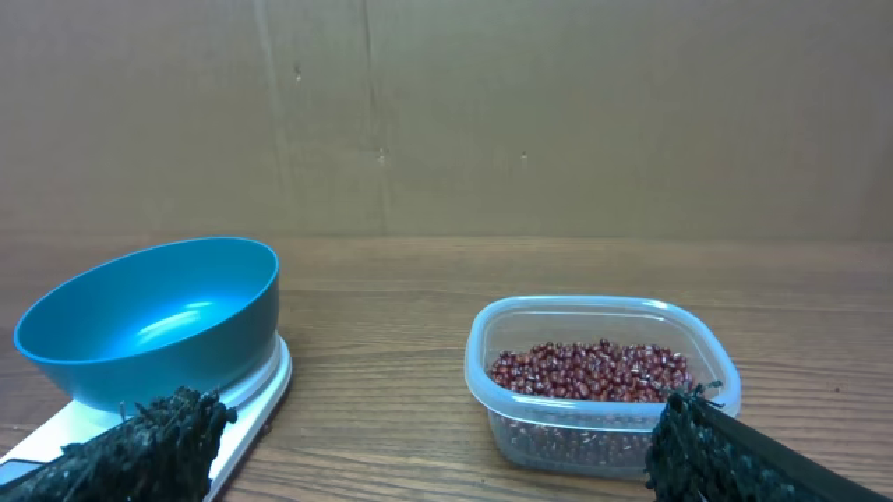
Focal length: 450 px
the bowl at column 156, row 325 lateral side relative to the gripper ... Left.
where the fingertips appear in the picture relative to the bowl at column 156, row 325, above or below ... Below.
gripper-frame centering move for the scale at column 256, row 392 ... Left 14 cm and down 16 cm.
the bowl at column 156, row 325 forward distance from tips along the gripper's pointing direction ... 25 cm.
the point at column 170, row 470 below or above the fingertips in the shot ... Below.
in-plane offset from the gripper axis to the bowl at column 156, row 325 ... Left 25 cm and down 15 cm.
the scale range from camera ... 33 cm.
